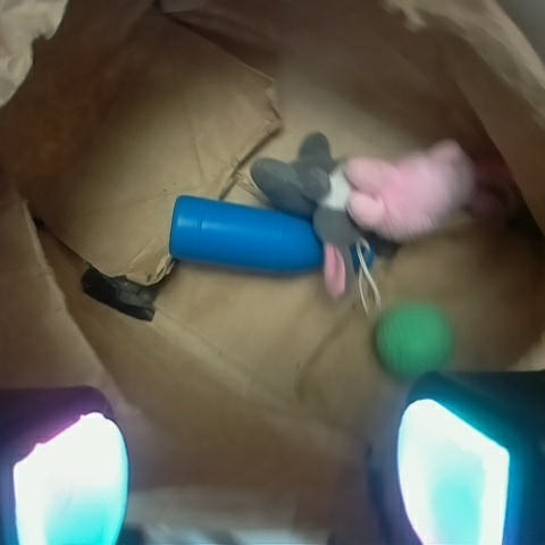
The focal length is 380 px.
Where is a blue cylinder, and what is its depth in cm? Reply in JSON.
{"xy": [241, 236], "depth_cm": 20.8}
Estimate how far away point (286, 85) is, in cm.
23.9
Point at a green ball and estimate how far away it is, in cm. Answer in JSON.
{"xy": [413, 338], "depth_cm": 22.7}
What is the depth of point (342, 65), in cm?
22.2
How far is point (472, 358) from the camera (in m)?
0.220
